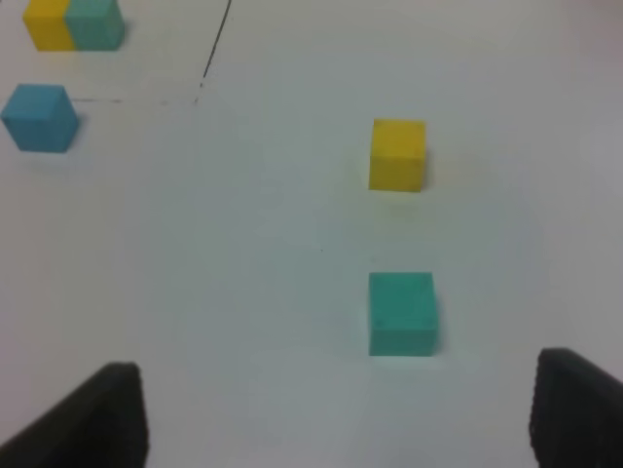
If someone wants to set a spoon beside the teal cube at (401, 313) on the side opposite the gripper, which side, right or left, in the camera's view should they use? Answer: right
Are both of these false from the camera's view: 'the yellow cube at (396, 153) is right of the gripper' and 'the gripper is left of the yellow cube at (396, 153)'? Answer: no
